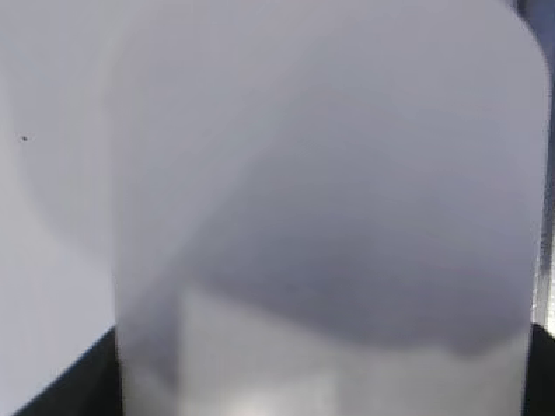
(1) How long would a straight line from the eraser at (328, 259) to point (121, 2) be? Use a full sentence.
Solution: The real-world distance between the eraser at (328, 259) and point (121, 2) is approximately 11.3 centimeters.
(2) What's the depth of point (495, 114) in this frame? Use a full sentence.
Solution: The distance from the camera to point (495, 114) is 9.9 centimeters.
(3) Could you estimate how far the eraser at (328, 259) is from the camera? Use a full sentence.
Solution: The estimated depth of the eraser at (328, 259) from the camera is 10.3 centimeters.
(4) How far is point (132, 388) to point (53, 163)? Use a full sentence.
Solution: A string stretched from point (132, 388) to point (53, 163) would measure 11.2 centimeters.
